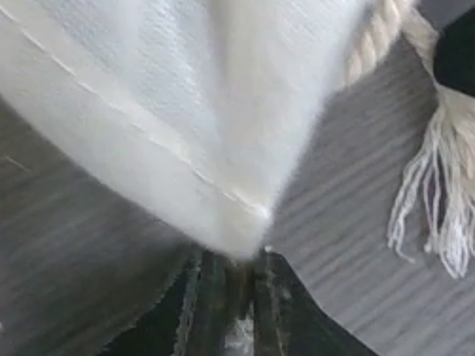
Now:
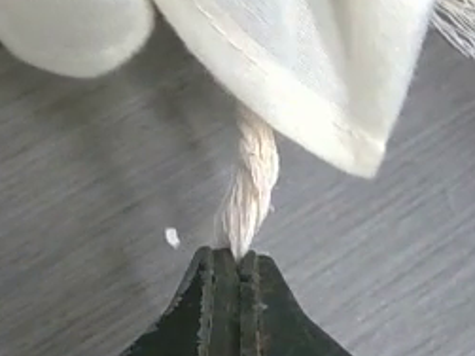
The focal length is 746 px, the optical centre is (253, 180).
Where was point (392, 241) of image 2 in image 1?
hidden
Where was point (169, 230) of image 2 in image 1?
out of view
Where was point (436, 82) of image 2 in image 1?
[361, 106]
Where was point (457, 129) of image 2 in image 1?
[385, 169]
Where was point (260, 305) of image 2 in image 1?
on the gripper
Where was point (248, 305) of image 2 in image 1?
on the gripper
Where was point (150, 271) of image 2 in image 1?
out of view
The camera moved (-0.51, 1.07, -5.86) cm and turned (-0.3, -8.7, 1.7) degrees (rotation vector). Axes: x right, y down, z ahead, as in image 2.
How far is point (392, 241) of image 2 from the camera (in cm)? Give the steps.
Same point in image 1: hidden, so can't triangulate
Depth ≈ 21.6 cm
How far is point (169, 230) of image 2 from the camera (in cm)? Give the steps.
Same point in image 1: out of view, so can't triangulate
Depth ≈ 20.2 cm
